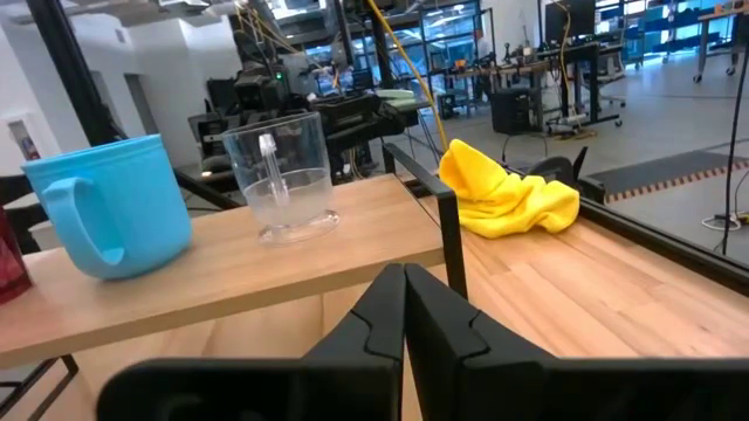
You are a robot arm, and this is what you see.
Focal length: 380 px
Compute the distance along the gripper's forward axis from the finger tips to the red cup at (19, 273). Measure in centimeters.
16.1 cm
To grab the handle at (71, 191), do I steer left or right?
Left
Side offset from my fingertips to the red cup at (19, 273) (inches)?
Left by 11.3 in
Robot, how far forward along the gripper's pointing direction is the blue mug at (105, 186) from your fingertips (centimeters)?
13.5 cm
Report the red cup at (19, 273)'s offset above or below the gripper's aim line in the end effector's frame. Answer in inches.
Down by 3.6 in
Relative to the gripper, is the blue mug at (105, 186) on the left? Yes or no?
Yes
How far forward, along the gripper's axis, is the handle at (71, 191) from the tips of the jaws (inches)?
4.7 in
